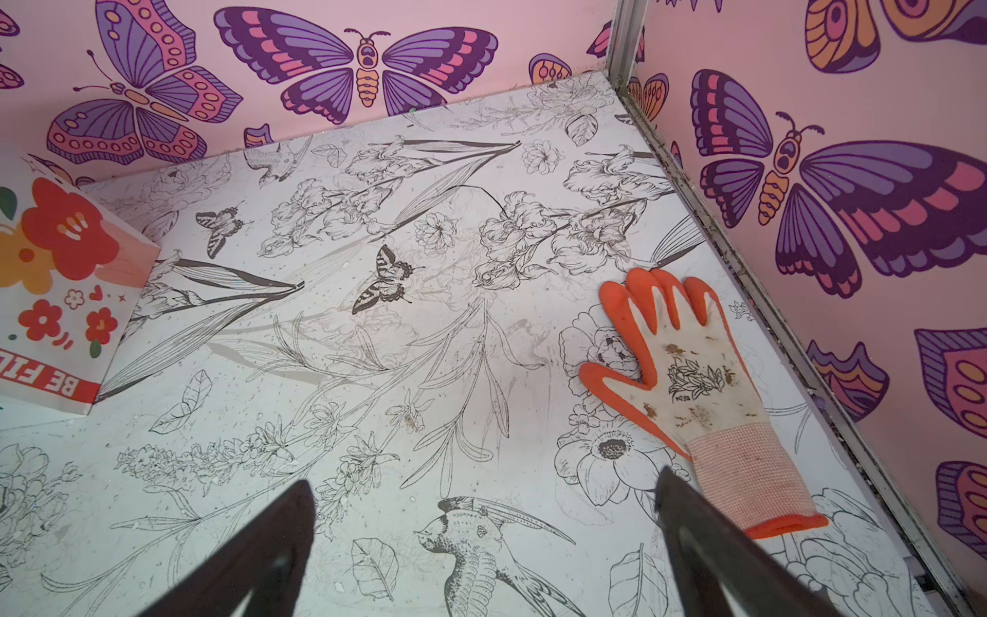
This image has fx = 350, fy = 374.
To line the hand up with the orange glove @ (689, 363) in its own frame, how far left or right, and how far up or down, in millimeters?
right: 181, down: 93
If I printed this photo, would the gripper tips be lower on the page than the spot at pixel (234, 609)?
no
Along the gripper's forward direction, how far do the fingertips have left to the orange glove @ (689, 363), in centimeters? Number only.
18
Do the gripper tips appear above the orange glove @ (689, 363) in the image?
no
